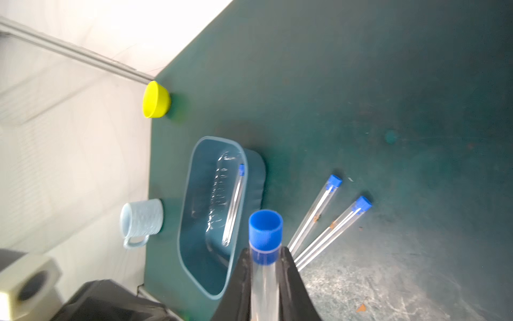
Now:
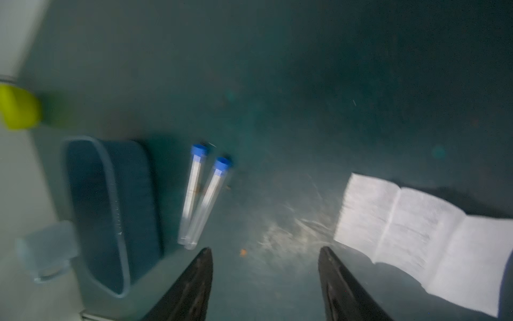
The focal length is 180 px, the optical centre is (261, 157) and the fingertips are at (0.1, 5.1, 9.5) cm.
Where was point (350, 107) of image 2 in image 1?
out of view
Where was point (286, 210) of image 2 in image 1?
[447, 283]
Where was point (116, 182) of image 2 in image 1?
[246, 188]
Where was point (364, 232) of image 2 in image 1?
out of view
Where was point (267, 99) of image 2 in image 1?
[448, 151]
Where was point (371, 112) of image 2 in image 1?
out of view
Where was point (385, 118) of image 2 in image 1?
out of view
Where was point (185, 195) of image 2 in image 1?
[301, 219]
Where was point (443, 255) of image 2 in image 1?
out of view
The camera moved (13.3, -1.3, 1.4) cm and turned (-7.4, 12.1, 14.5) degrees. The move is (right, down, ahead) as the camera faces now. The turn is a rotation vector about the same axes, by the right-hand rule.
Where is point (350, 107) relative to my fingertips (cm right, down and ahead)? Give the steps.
Same point in image 1: out of view, so can't triangulate
Depth ≈ 16.9 cm
Right of the camera ≈ 8.3 cm
Down from the camera ≈ -4.3 cm
Offset = (right, down, depth) - fingertips = (8.3, -4.3, 16.9) - (0.1, 5.1, 9.5) = (8.2, -9.4, 7.4) cm
Between the fingers? no
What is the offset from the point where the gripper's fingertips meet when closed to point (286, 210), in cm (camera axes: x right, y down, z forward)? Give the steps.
Same point in image 1: (447, 283)
Lens distortion: small
Without the rotation = (447, 283) rotated by (7.4, -12.1, -14.5) degrees = (391, 200)
Parallax in x = 391 - 286 = 105 px
Pixels from centre = 391 - 261 = 130 px
Depth = (focal length · move right - pixels from centre · move ahead) / parallax = (180 · 13.3 - 130 · 1.4) / 105 = (2394 - 182) / 105 = 2212 / 105 = 21.1 cm
Right of the camera ≈ 2.9 cm
Down from the camera ≈ 5.9 cm
Offset = (right, down, depth) - fingertips = (2.9, 5.9, 21.1) - (0.1, 5.1, 9.5) = (2.8, 0.8, 11.6) cm
Between the fingers? no
